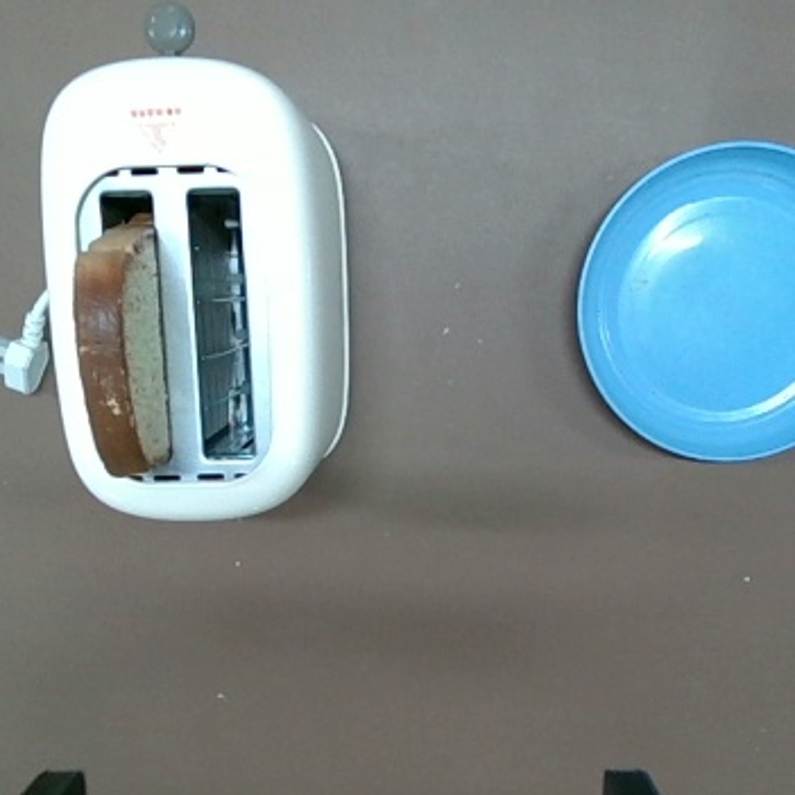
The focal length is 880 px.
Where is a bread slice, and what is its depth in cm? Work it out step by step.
Pixel: (116, 272)
Edge pixels: (111, 230), (129, 474)
Apparent size = sqrt((129 - 111)^2 + (474 - 230)^2) = 245 px
True size ≈ 10.6 cm
Distance = focal length * true size / apparent size = 880 * 10.6 / 245 = 38.1 cm
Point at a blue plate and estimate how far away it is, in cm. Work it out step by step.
Pixel: (737, 291)
Edge pixels: (736, 143), (736, 458)
Apparent size = 458 - 143 = 315 px
True size ≈ 19.7 cm
Distance = focal length * true size / apparent size = 880 * 19.7 / 315 = 55.0 cm
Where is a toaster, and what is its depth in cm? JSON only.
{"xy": [193, 152], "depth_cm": 40.3}
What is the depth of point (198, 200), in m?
0.43
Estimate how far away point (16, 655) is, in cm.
62.8
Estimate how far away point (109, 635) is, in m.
0.62
